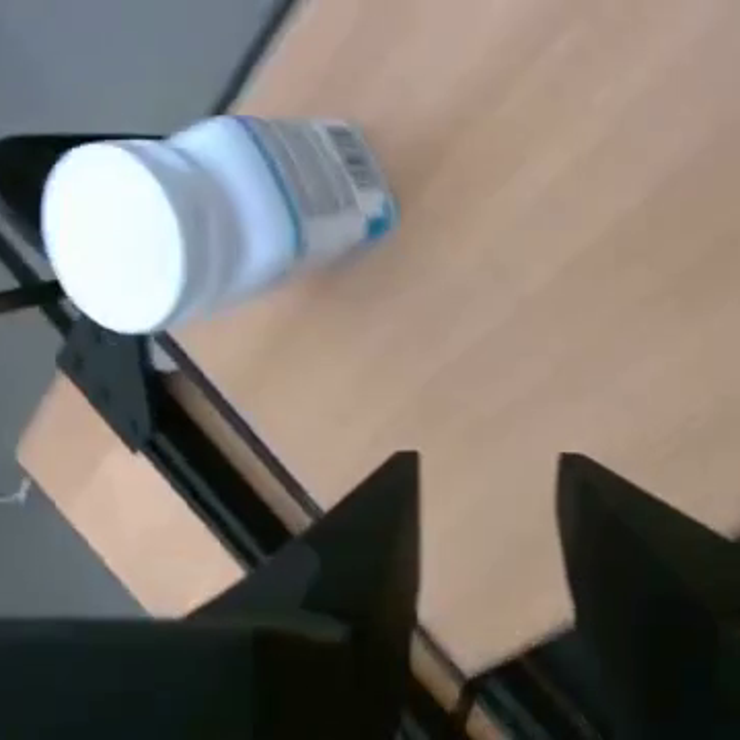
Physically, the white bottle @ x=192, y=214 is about 89 millimetres in length.
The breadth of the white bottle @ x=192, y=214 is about 38 millimetres.
